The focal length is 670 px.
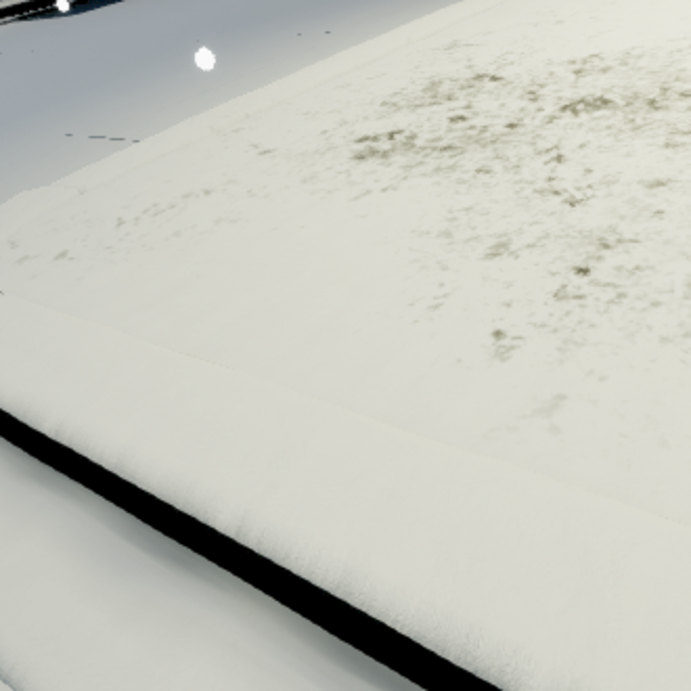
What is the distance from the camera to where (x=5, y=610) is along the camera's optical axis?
4.72 ft

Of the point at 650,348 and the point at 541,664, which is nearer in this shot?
the point at 541,664

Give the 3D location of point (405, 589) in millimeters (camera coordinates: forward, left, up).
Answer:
(949, -89, -366)

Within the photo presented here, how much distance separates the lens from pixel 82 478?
175 centimetres

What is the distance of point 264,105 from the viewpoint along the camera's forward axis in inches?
154

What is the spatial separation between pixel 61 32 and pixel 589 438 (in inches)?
559

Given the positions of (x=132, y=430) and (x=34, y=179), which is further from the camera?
(x=34, y=179)

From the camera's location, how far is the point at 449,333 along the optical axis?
5.26ft

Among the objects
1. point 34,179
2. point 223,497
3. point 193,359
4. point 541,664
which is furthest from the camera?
point 34,179

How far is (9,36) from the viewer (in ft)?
48.1

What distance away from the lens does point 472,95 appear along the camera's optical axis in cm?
331

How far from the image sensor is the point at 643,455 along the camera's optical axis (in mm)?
1115

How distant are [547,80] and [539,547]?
281 centimetres

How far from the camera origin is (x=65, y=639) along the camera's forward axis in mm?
1315

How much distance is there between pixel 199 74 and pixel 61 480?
19.5 feet

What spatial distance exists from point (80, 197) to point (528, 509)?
2.77 metres

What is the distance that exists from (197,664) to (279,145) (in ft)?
8.36

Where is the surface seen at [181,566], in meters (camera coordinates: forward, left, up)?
(1.43, 0.35, -0.48)

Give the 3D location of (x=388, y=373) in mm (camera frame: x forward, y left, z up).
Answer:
(1508, -101, -72)

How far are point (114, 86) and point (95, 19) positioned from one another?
7697 mm

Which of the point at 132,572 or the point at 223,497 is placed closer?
the point at 223,497

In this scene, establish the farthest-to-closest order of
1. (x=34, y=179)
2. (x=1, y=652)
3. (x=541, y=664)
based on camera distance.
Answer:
(x=34, y=179) → (x=1, y=652) → (x=541, y=664)

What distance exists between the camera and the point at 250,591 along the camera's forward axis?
51.2 inches
